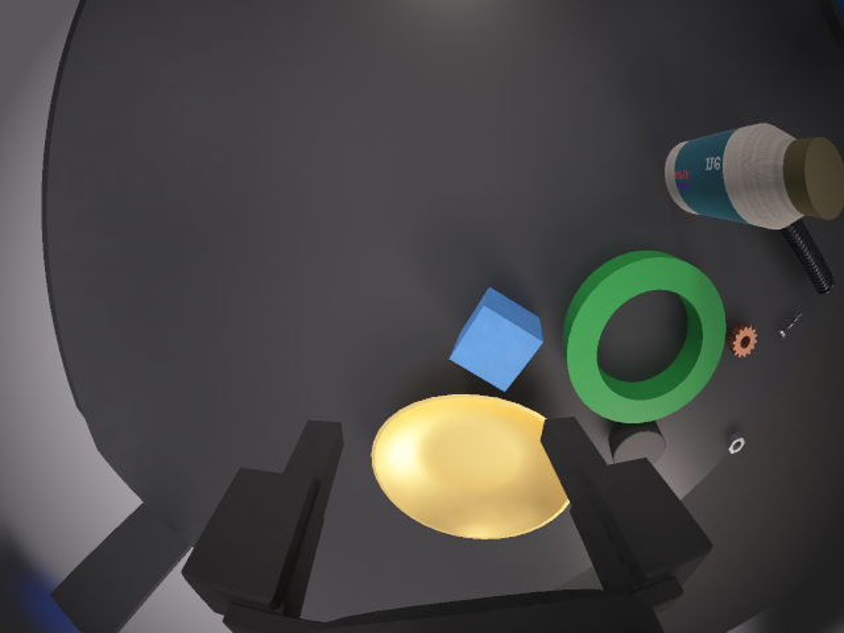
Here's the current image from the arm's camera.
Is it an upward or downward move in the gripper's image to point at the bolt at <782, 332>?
Up
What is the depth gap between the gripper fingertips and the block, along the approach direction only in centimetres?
Around 7.6 cm
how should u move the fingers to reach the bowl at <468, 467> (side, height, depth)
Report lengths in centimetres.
3.4 cm right, 12.8 cm down, 12.1 cm forward
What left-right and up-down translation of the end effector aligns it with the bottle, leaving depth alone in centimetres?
12.3 cm right, 10.3 cm up
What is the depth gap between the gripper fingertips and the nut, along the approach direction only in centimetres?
Around 4.9 cm
